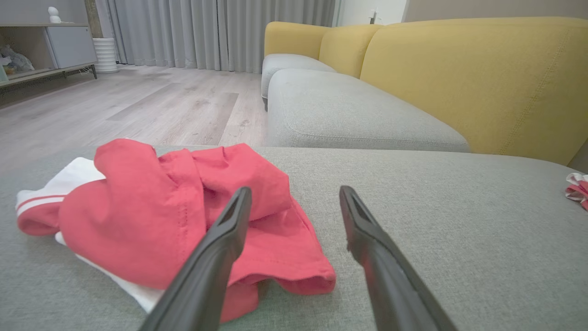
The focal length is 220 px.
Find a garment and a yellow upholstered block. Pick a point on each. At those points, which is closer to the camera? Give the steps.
Garment: at (133, 219), depth ≈ 13.5 cm
Yellow upholstered block: at (346, 39), depth ≈ 170.5 cm
Compare the depths: 13.5 < 170.5
Closer: garment
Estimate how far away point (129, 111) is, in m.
1.47
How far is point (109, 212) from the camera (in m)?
0.14
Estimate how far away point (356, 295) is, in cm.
15.5
